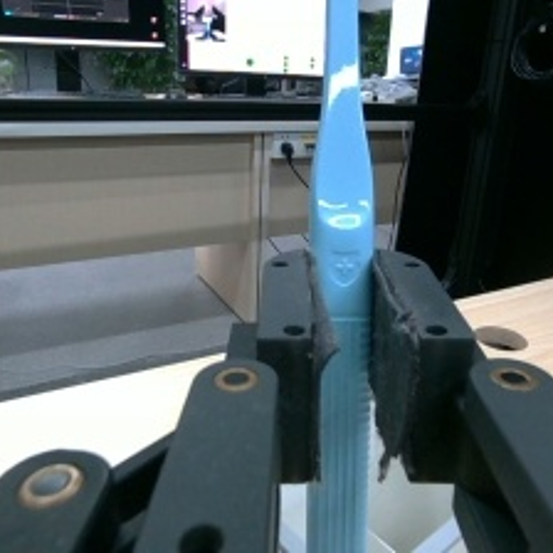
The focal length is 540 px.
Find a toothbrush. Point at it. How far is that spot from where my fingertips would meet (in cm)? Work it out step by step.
Where the fingertips would meet: at (347, 287), depth ≈ 11.2 cm
Toothbrush: at (346, 435), depth ≈ 9.9 cm
Forward = object depth - fingertip depth = 9.9 - 11.2 = -1.3 cm
Right of the fingertips ≈ -0.1 cm
Down from the fingertips ≈ 2.7 cm
Straight-line distance = √(forward² + right² + down²) = √((-1.3)² + (-0.1)² + 2.7²) = 3.0 cm
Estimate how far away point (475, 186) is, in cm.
142.6
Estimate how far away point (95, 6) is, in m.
1.639
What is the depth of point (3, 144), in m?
1.260
